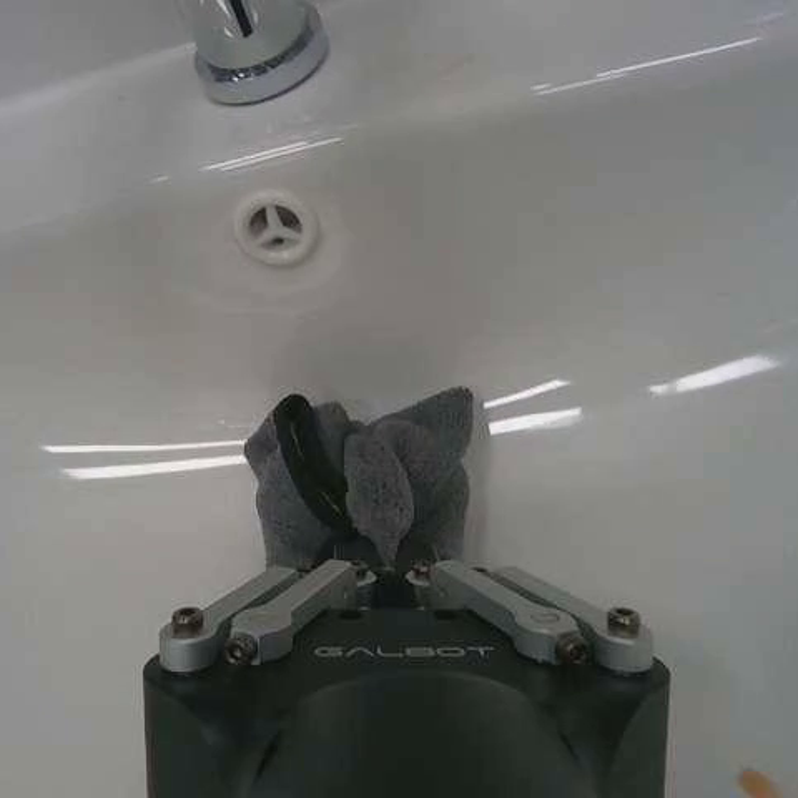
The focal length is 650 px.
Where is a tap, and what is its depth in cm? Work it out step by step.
Position in the image: (260, 49)
Endpoints: (197, 52), (326, 52)
Size in pixels = 326 - 197 = 129 px
Real size ~ 4.6 cm
Distance from the camera = focal length * real size / size in pixels = 650 * 4.6 / 129 = 23.2 cm
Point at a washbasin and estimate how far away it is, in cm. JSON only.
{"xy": [599, 216], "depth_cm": 21.1}
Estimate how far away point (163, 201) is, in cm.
22.0
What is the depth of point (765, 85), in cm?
18.5
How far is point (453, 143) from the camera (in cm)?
20.1
